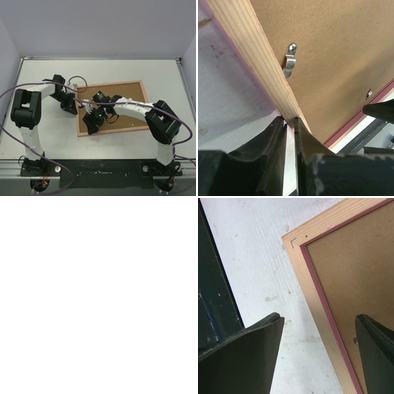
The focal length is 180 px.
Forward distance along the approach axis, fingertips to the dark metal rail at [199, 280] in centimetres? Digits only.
10.8
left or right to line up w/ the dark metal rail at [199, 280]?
left
